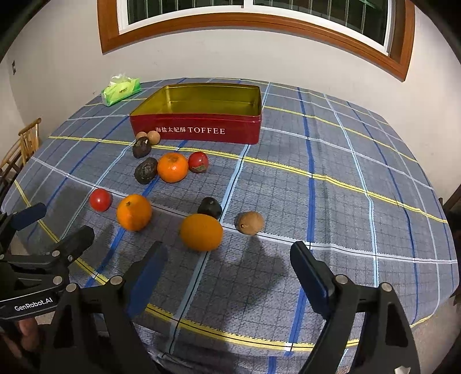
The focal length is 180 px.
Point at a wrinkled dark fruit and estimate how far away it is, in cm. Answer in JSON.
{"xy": [146, 170], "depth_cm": 20.6}
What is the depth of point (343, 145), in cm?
30.2
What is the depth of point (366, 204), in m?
0.209
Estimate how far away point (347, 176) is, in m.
0.244
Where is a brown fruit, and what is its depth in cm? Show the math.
Pixel: (250, 221)
Edge pixels: (238, 219), (263, 226)
Size in the image = √((263 − 238)² + (226 − 219)²) = 26 px
Real size ≈ 2.6 cm
Distance from the camera = focal length × real size / size in the image = 180 × 2.6 / 26 = 18.0 cm
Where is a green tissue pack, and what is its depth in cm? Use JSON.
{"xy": [122, 86], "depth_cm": 42.8}
